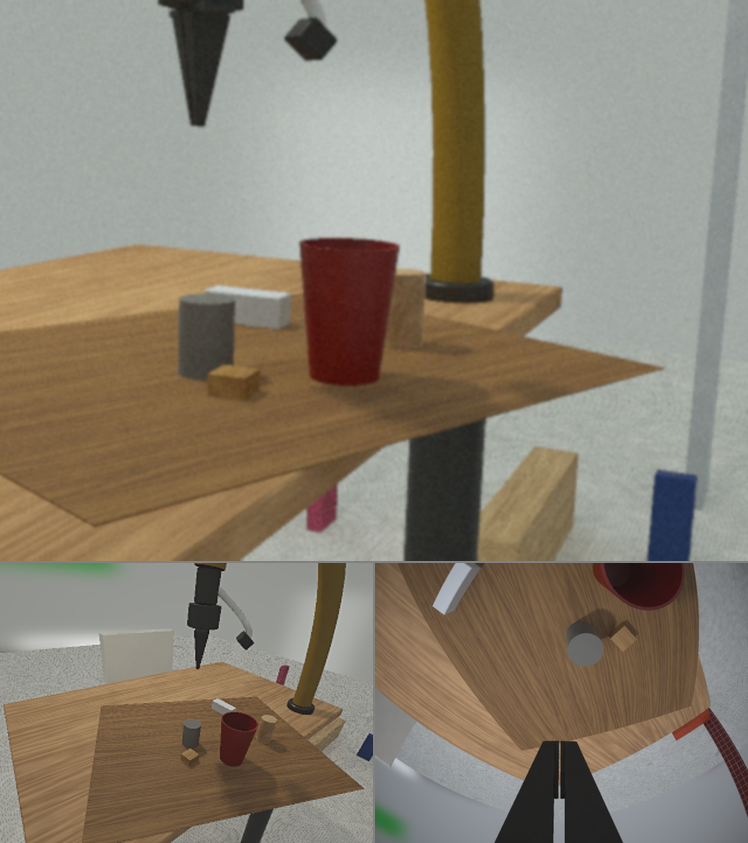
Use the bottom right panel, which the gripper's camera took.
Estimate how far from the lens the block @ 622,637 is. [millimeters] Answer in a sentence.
The distance between the lens and the block @ 622,637 is 232 mm.
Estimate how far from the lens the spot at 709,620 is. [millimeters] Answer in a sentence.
The distance between the lens and the spot at 709,620 is 950 mm.
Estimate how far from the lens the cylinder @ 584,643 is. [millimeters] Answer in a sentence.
The distance between the lens and the cylinder @ 584,643 is 197 mm.
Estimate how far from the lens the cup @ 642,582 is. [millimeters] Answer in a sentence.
The distance between the lens and the cup @ 642,582 is 158 mm.
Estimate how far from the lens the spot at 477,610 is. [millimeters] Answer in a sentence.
The distance between the lens and the spot at 477,610 is 217 mm.
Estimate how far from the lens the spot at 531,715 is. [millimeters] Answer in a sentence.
The distance between the lens and the spot at 531,715 is 356 mm.
